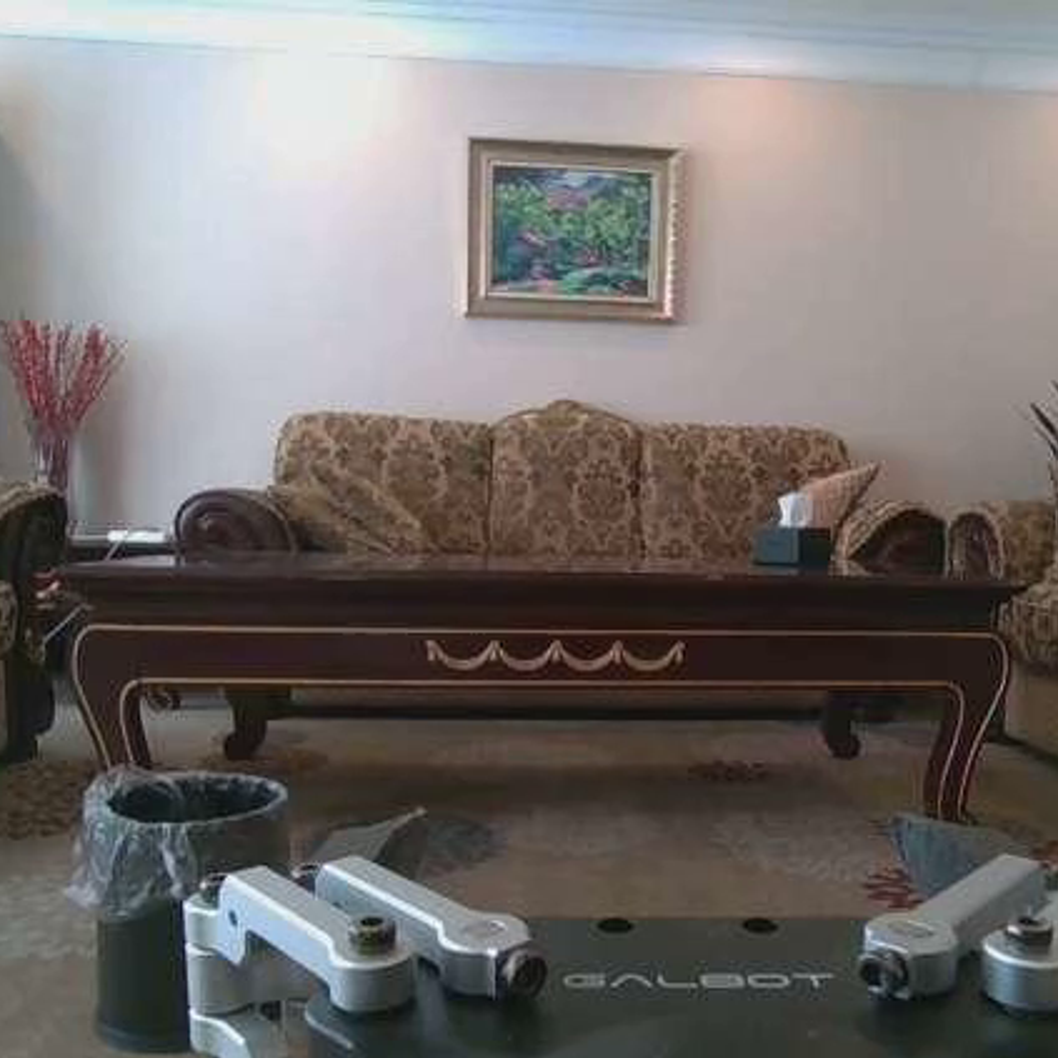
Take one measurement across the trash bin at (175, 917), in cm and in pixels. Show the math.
Real span ≈ 32.7 cm
Endpoints: (168, 1050), (183, 773)
Apparent span = √((183 - 168)² + (1050 - 773)²) = 277 px
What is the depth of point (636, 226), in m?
3.644
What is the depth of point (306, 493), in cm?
288.9
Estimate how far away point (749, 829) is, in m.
1.907
